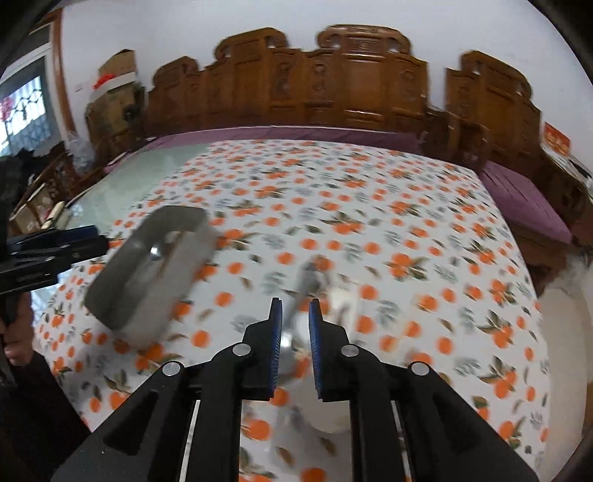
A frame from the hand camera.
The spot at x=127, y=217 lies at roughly 42.2 centimeters from the camera.
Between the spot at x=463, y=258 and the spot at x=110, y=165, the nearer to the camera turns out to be the spot at x=463, y=258.
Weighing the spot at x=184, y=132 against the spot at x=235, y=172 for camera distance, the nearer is the spot at x=235, y=172.
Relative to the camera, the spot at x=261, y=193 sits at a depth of 42.4 centimeters.
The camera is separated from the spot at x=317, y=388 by 6.9 centimeters.
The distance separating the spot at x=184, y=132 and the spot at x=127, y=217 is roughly 138.7 centimeters.
